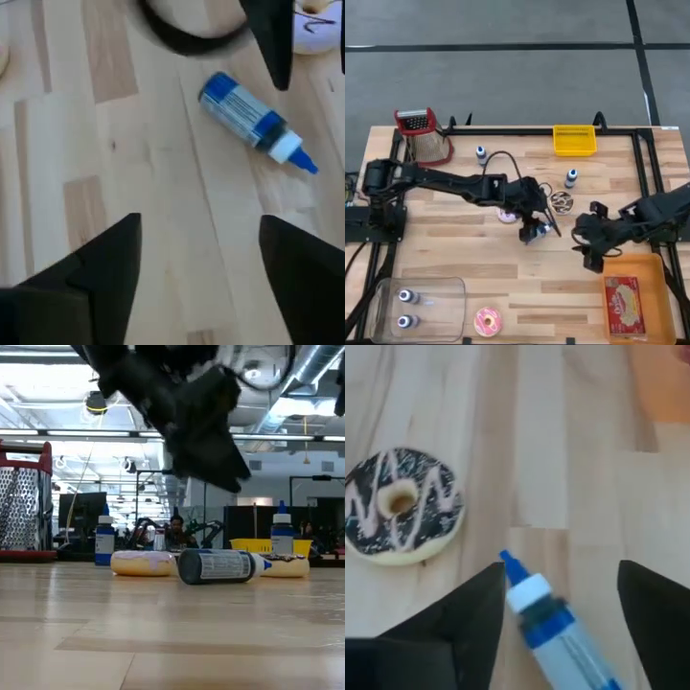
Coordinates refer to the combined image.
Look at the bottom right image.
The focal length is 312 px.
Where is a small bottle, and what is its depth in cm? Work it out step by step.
Pixel: (550, 627)
Opposite edges: (525, 643), (572, 613)
Apparent size = √((572 − 525)² + (643 − 613)²) = 56 px
True size ≈ 3.3 cm
Depth = focal length × true size ÷ apparent size = 312 × 3.3 ÷ 56 = 18.4 cm
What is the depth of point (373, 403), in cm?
26.2
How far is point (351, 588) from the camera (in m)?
0.202
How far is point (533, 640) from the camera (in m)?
0.179
